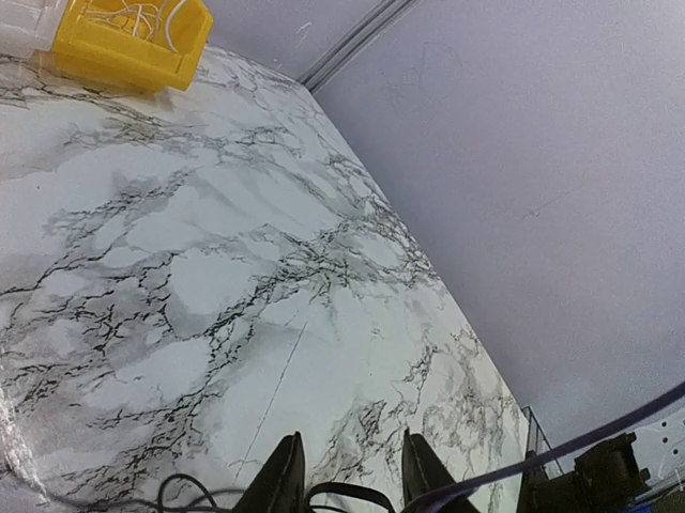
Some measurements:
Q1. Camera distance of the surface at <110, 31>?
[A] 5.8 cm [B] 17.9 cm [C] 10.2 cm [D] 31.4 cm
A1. [B]

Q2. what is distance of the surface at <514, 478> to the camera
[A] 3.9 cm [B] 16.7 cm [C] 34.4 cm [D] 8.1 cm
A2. [C]

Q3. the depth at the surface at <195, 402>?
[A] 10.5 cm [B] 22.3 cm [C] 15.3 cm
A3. [C]

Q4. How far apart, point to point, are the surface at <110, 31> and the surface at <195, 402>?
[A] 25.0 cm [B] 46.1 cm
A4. [A]

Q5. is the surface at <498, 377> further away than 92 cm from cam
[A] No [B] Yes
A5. [A]

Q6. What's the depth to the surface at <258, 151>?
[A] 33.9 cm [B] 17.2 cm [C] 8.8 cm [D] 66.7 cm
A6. [A]

